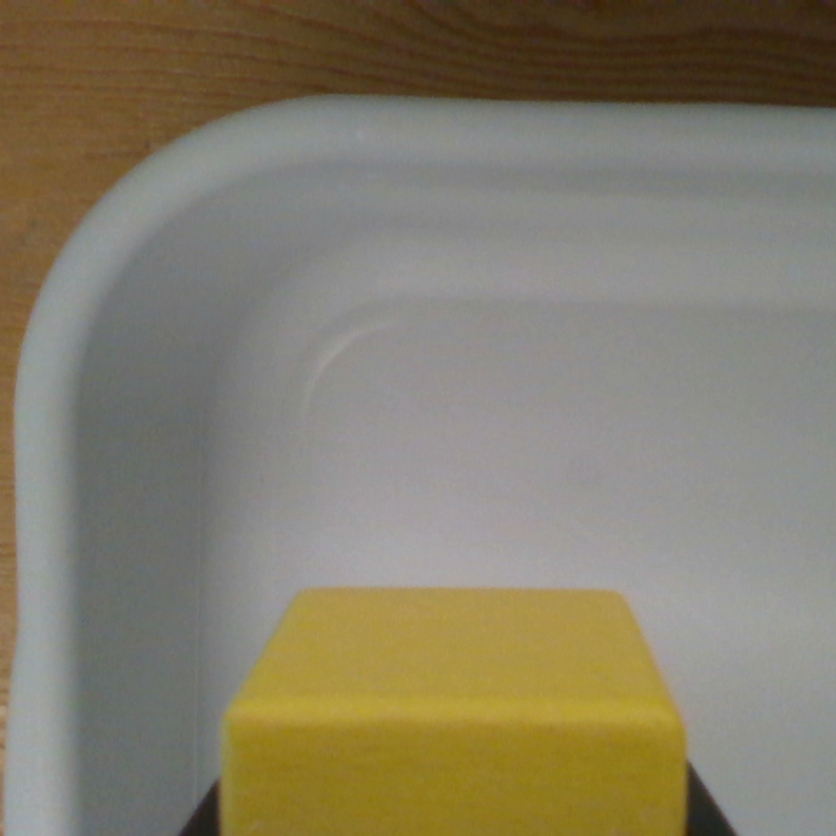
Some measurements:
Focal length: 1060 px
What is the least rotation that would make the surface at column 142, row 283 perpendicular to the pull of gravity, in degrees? 80 deg
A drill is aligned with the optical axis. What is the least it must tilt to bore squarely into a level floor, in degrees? 10 deg
